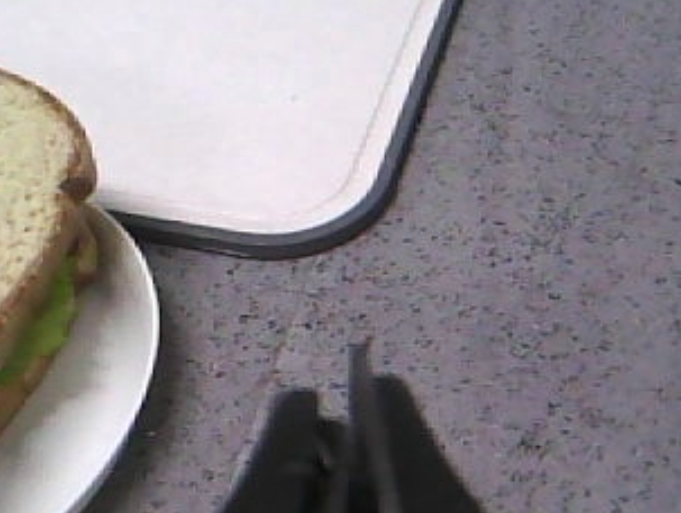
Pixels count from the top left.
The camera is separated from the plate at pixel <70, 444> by 0.336 meters.
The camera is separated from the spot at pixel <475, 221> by 0.406 meters.
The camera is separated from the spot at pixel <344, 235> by 0.399 meters.
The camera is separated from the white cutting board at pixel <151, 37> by 0.487 meters.
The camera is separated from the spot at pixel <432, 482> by 0.093 meters.
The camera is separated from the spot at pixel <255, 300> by 0.384 meters.
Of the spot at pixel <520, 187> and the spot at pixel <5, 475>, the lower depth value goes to the spot at pixel <5, 475>.
